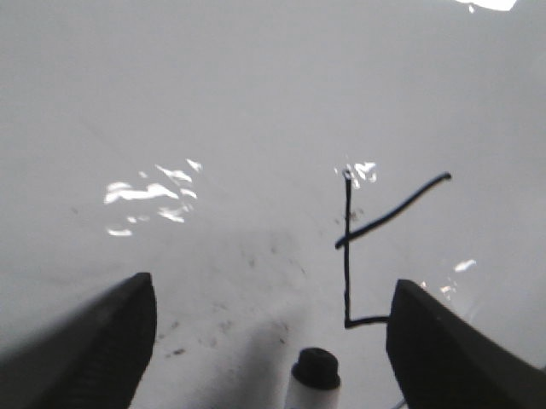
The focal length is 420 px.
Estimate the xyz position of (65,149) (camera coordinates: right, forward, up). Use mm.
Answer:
(-51, 103, 9)

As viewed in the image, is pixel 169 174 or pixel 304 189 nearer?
pixel 169 174

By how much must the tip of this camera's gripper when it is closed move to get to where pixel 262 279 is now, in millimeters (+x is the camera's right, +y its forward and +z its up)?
(-3, 24, 2)

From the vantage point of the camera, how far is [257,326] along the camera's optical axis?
0.465 ft

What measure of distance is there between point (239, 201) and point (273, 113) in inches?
1.17

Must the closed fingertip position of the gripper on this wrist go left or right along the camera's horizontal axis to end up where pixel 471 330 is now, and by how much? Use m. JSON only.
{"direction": "right", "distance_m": 0.042}

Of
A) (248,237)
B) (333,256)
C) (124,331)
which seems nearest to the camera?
(124,331)

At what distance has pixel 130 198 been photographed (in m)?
0.114

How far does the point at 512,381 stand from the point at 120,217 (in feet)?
0.309

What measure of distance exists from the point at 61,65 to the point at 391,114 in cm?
11.2

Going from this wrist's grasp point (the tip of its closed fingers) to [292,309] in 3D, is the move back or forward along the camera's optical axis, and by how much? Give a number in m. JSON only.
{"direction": "forward", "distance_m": 0.033}

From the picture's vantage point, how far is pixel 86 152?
0.106 metres

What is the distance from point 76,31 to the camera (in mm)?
100

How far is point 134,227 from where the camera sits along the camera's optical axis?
0.115m

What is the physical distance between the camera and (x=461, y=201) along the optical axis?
19.2cm

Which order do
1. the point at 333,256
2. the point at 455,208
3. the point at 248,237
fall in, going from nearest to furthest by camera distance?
1. the point at 248,237
2. the point at 333,256
3. the point at 455,208

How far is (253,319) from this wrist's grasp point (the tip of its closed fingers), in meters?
0.027

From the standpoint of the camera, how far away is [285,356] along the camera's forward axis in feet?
0.492

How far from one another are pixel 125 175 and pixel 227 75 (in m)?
0.040

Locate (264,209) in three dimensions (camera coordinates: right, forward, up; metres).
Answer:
(-0.003, 0.137, -0.007)

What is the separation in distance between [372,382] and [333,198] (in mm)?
83

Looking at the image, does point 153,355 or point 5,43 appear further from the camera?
point 153,355

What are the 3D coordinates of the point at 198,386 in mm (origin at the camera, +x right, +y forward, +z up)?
(-23, 132, -62)

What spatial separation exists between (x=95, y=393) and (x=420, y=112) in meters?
0.144

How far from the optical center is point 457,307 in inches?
8.08

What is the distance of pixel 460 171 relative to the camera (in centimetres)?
18.8

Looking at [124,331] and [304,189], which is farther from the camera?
[304,189]
